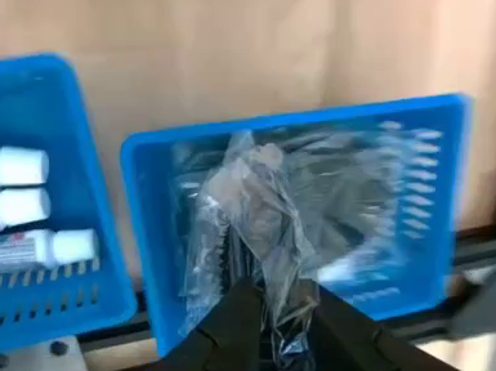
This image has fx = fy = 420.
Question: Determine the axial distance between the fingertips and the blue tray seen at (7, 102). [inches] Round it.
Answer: 4 in or so.

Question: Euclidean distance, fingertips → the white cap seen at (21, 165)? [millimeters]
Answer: 147 mm away.

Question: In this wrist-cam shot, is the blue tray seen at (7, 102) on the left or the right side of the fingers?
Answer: Left, as far as I can tell.

